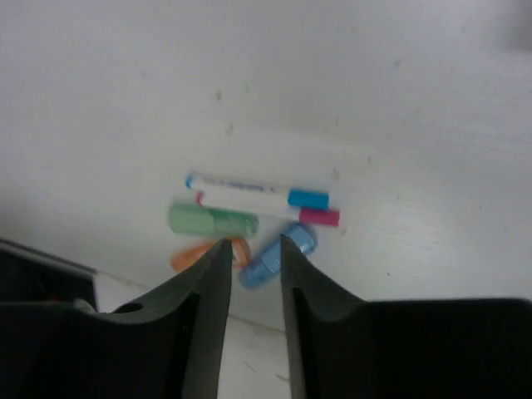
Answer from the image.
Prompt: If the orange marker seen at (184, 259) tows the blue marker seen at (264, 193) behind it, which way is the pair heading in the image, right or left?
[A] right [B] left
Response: B

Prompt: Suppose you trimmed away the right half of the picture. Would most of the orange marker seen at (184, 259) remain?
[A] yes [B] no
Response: A

